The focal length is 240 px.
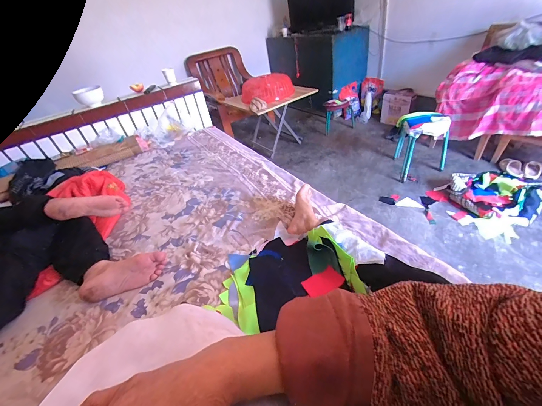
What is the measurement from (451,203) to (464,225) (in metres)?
0.17

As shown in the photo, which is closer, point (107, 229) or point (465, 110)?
point (107, 229)

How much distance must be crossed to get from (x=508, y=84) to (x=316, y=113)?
1.60 meters

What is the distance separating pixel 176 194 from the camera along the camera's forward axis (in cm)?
106.9

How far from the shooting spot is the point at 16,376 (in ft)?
1.81

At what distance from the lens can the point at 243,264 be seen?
0.69 m

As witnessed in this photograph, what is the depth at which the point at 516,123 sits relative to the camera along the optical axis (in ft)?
4.91

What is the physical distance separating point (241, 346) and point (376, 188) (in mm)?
1788

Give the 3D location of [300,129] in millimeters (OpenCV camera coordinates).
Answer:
(325, -838, 2762)

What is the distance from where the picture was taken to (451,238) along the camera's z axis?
1.35 meters

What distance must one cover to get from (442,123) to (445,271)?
4.336ft

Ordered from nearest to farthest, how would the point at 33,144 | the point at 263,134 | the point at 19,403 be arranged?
the point at 19,403 → the point at 33,144 → the point at 263,134

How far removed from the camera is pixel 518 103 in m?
1.47

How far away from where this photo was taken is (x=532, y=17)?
1.49 m

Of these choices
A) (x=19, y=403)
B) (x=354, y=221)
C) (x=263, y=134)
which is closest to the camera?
(x=19, y=403)

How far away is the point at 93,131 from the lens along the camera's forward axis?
136.3 centimetres

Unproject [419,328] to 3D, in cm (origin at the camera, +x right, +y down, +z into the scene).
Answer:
(13.9, 11.8, 23.0)

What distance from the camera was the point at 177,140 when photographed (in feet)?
4.95

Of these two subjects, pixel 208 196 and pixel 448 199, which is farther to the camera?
pixel 448 199

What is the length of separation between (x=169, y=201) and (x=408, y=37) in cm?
213.0

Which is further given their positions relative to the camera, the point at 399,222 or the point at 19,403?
the point at 399,222

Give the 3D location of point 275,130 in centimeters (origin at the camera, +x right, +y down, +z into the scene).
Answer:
(4.1, -79.0, 265.8)

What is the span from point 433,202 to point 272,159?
1321 millimetres
